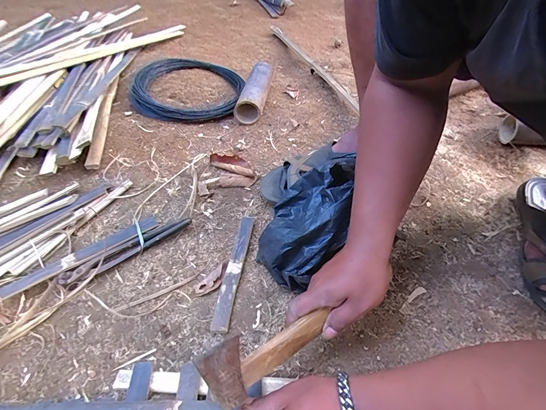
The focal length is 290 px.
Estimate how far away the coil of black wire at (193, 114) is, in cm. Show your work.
Edge pixels: (130, 86), (240, 94)
True size across the view ≈ 32.4 cm
Apparent size = √((240 − 130)² + (94 − 86)²) = 110 px
Distance from the camera = focal length × true size ÷ apparent size = 290 × 32.4 ÷ 110 = 85.4 cm
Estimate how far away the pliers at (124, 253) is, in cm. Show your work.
Edge pixels: (59, 284), (191, 218)
True size across the view ≈ 25.5 cm
Apparent size = √((191 − 59)² + (284 − 218)²) = 148 px
Distance from the camera = focal length × true size ÷ apparent size = 290 × 25.5 ÷ 148 = 50.0 cm
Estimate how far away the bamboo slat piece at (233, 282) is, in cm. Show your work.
Edge pixels: (246, 216), (217, 333)
True size across the view ≈ 20.0 cm
Apparent size = √((246 − 217)² + (333 − 216)²) = 121 px
Distance from the camera = focal length × true size ÷ apparent size = 290 × 20.0 ÷ 121 = 47.9 cm
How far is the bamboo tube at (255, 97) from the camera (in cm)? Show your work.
Edge pixels: (268, 63), (242, 124)
True size across the view ≈ 18.7 cm
Apparent size = √((268 − 242)² + (124 − 63)²) = 66 px
Distance from the camera = focal length × true size ÷ apparent size = 290 × 18.7 ÷ 66 = 82.2 cm
